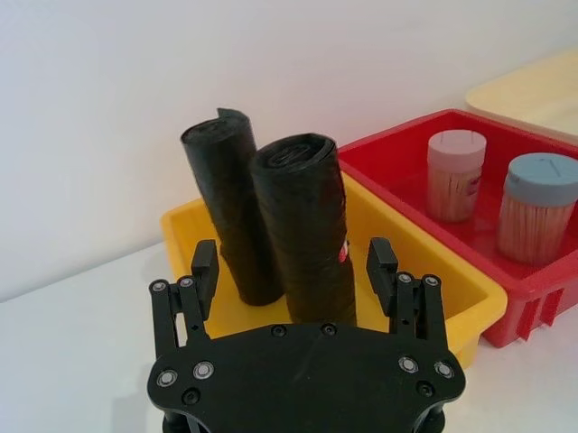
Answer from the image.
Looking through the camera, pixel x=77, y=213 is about 39.1 centimeters away.
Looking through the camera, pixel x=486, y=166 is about 39.2 centimeters away.
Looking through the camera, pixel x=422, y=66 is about 46.7 centimeters away.
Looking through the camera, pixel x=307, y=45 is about 39.8 centimeters away.
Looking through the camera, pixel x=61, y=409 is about 27.5 centimeters away.
